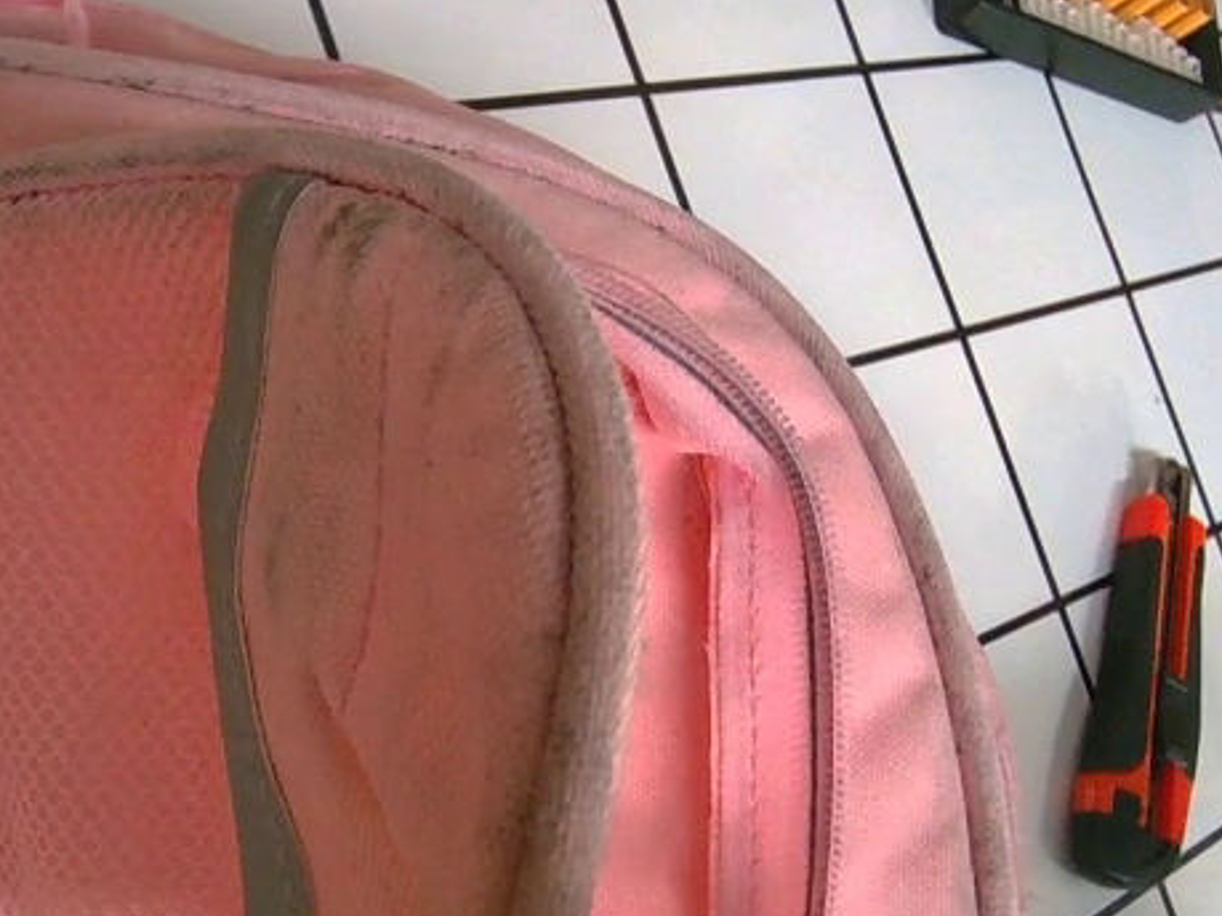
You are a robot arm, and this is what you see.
hey which is further back, the grey-green strip or the orange-and-black utility knife
Options: the grey-green strip | the orange-and-black utility knife
=> the orange-and-black utility knife
Determine whether the orange-and-black utility knife is wider than 0.63 in.
Options: Yes | No
=> Yes
I'm wondering how far the orange-and-black utility knife @ (1140, 733) is from the bag @ (153, 515).
Options: 7 in | 13 in | 24 in | 4 in
=> 13 in
